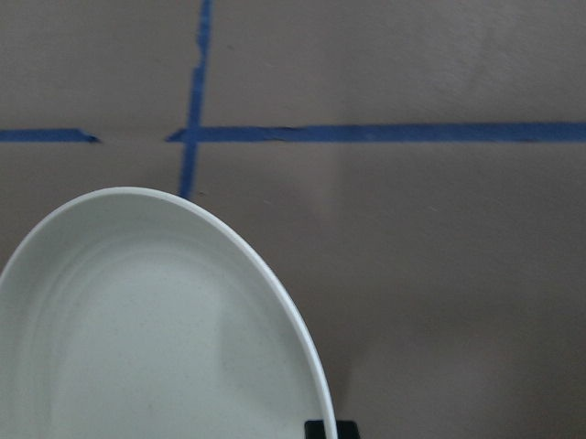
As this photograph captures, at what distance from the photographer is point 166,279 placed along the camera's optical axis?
203 millimetres

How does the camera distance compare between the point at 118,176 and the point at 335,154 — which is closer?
the point at 335,154

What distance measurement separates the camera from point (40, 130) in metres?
0.315

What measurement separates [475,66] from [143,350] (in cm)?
22.5

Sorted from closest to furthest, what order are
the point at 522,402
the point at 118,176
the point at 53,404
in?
1. the point at 522,402
2. the point at 53,404
3. the point at 118,176

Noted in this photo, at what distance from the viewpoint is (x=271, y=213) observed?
0.248m

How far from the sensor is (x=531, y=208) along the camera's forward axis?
0.689 feet

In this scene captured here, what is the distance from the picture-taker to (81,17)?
0.320m

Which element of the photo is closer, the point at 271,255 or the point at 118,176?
the point at 271,255

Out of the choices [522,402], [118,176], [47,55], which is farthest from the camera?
[47,55]

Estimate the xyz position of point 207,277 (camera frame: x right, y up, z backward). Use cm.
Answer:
(-4.0, -2.8, -19.6)

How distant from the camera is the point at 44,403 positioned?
0.741 ft

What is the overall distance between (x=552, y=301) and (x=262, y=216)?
15.5 centimetres

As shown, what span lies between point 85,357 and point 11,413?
2.08 inches

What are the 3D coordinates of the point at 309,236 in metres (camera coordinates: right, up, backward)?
(0.009, -0.010, -0.240)

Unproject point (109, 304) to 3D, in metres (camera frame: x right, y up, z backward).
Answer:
(-0.094, -0.044, -0.214)

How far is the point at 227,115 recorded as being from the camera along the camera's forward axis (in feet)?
0.879

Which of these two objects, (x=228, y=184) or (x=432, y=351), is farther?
(x=228, y=184)

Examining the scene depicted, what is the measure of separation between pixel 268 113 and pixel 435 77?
98 millimetres

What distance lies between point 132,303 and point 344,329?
0.110 metres

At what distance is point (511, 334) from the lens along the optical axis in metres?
0.203

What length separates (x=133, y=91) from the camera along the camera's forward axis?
11.56 inches

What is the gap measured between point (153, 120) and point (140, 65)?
4.4cm
